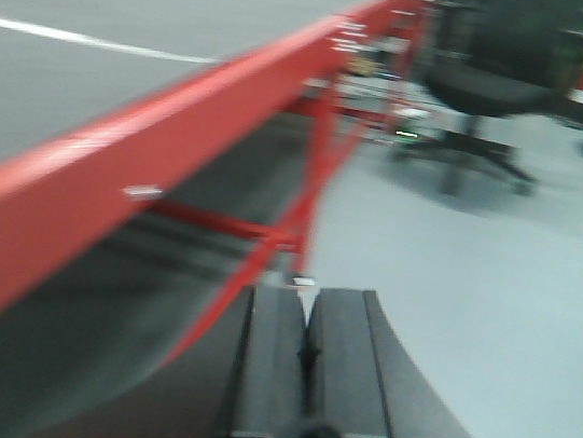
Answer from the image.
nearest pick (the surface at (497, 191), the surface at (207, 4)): the surface at (207, 4)
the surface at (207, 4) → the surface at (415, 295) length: 0.99 metres
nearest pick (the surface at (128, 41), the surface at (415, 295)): the surface at (128, 41)
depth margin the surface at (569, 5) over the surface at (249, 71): 1.48 metres
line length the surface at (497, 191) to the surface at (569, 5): 0.81 metres
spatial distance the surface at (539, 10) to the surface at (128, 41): 2.06 metres
